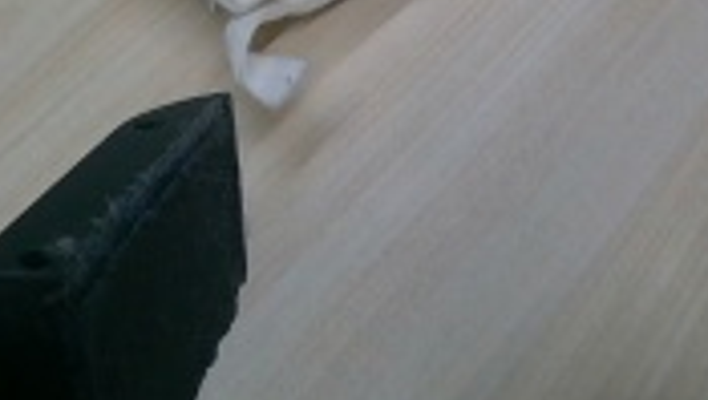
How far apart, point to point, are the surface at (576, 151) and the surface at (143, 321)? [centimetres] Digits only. 10.5
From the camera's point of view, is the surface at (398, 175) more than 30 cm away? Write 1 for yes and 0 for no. 0
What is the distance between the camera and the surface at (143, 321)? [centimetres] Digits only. 7.8
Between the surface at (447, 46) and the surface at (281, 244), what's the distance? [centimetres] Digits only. 5.3
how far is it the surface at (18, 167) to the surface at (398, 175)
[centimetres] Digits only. 7.2
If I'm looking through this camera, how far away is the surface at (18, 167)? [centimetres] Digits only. 17.8
